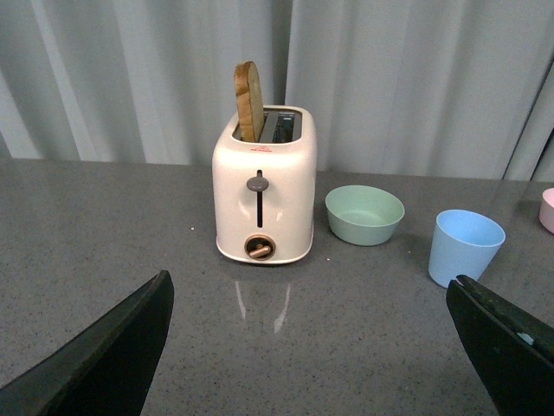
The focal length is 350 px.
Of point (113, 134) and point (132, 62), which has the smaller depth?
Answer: point (132, 62)
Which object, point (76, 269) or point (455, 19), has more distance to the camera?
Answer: point (455, 19)
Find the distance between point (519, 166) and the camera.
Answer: around 69.9 centimetres
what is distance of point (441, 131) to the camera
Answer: around 67.8 centimetres
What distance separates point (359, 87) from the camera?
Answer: around 63.8 centimetres
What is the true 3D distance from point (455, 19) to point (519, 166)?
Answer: around 32.9 centimetres
